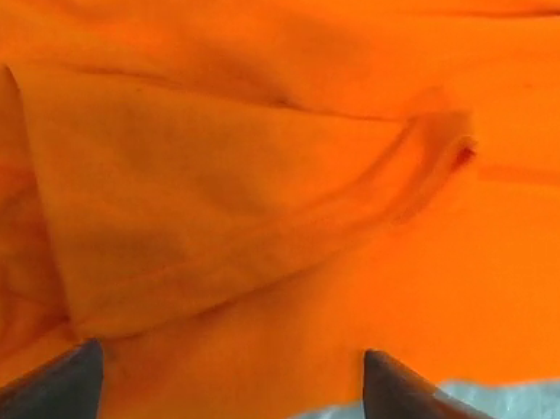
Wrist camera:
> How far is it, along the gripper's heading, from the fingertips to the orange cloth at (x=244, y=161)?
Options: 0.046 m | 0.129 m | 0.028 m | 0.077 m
0.077 m
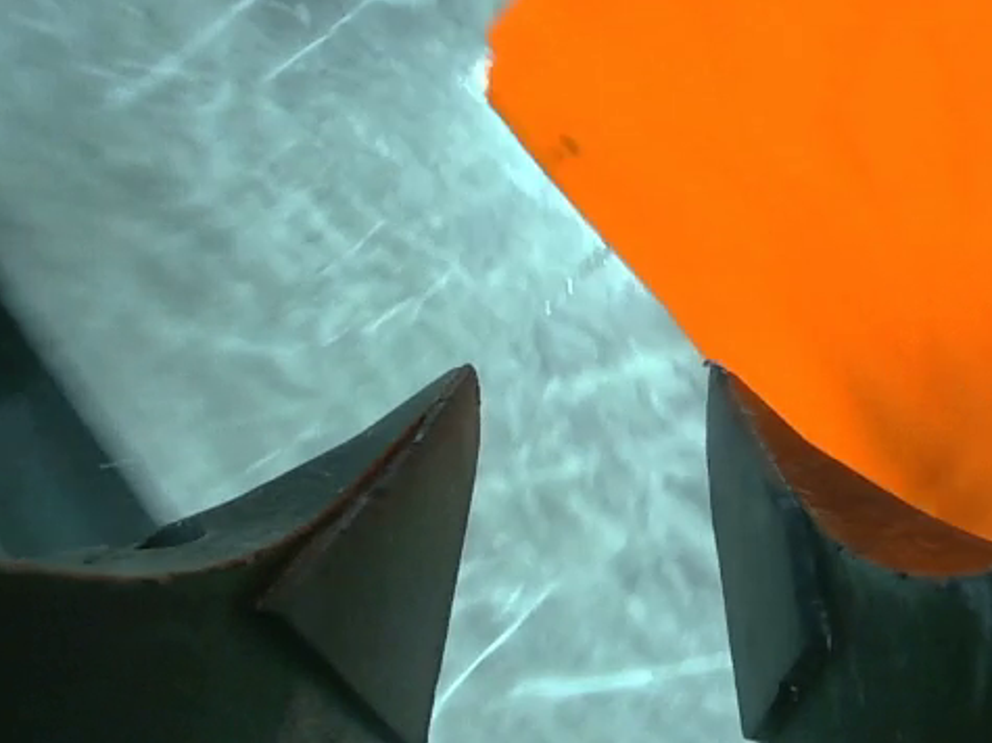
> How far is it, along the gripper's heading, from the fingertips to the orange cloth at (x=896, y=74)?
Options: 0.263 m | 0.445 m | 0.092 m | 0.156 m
0.092 m
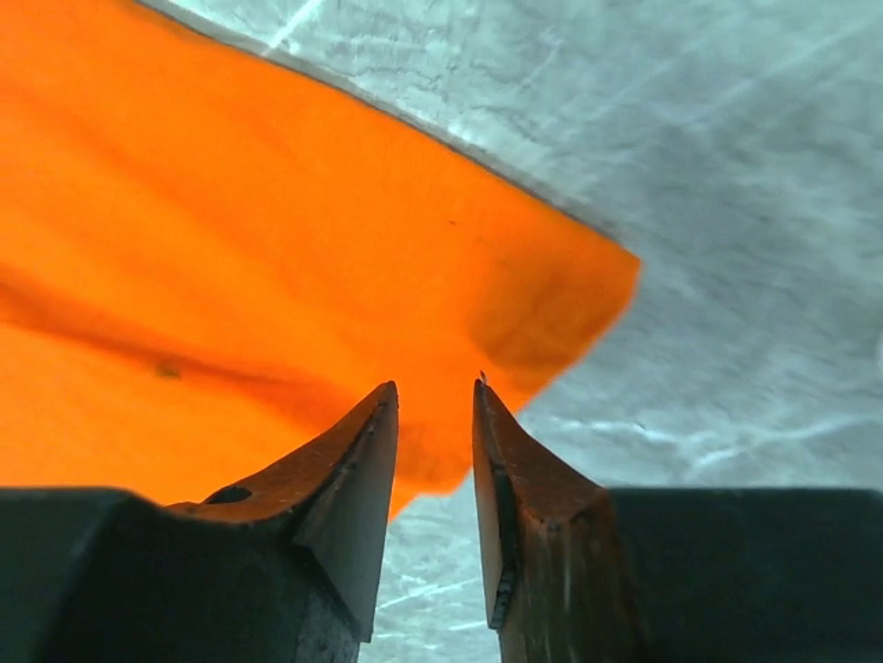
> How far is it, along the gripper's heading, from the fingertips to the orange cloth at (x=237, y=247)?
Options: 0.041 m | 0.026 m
0.041 m
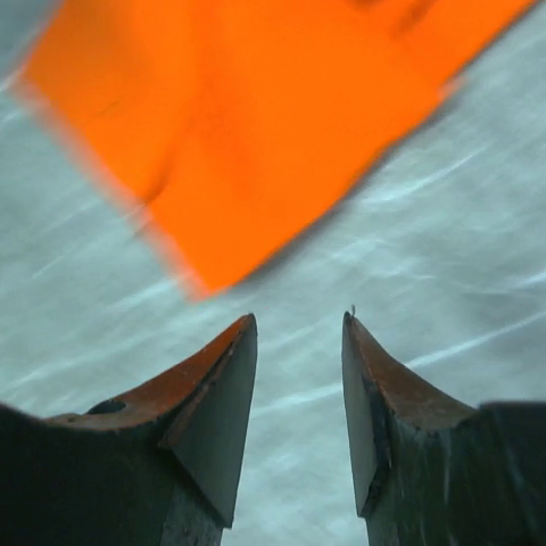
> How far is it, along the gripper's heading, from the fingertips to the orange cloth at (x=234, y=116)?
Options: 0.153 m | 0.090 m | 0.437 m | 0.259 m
0.153 m
